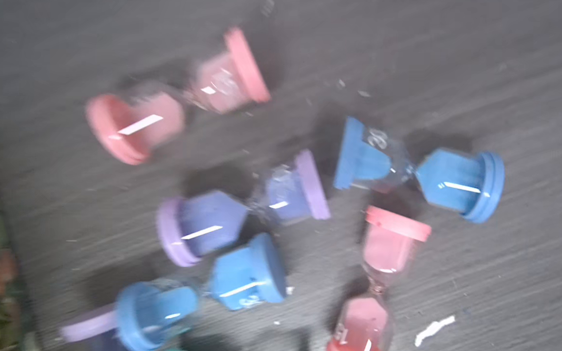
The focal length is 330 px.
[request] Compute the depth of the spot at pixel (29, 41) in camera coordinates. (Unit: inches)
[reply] The camera is 10.9 in from the spot at pixel (29, 41).
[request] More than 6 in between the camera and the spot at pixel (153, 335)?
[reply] yes
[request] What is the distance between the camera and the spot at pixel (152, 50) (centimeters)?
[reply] About 26.0 cm.
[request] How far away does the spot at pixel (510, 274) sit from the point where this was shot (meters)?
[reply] 0.208 m or so.
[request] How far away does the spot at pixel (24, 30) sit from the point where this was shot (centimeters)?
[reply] 27.8 cm from the camera.
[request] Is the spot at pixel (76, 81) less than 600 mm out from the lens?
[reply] yes
